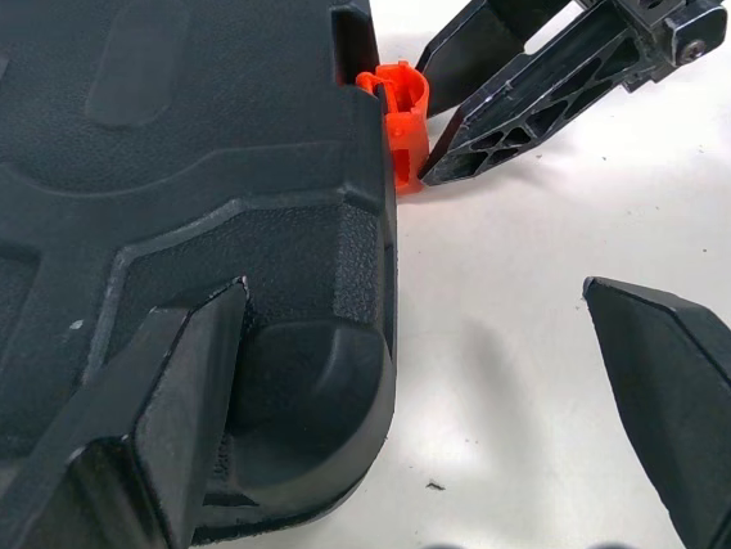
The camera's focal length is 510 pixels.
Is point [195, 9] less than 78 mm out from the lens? no
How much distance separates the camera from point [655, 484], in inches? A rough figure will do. Somewhere near 3 in.
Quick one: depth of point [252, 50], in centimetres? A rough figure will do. It's about 14 cm away.
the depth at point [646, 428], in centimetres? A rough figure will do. Roughly 8 cm from the viewpoint.
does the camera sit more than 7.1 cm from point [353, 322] yes
